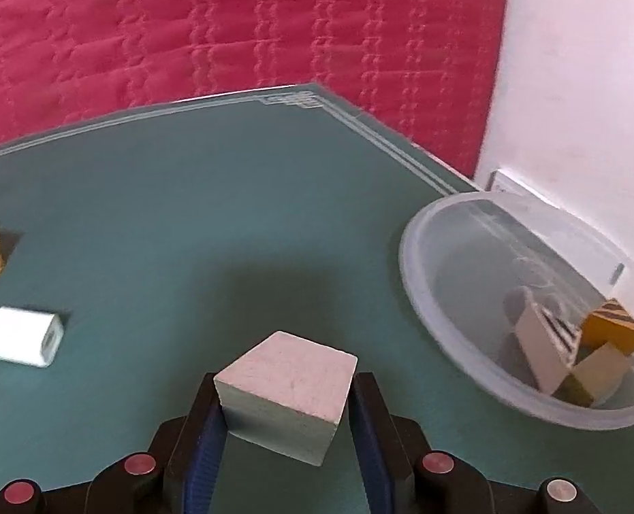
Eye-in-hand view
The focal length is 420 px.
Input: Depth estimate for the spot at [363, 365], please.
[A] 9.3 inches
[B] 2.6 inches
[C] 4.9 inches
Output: A
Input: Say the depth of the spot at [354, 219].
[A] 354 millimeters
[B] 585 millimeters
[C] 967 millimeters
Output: A
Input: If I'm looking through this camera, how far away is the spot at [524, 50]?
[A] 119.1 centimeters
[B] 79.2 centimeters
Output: B
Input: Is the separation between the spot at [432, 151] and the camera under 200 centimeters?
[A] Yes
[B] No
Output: A
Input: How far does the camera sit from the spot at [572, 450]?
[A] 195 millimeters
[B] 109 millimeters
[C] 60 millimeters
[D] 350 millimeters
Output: A
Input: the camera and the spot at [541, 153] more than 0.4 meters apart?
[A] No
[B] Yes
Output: B
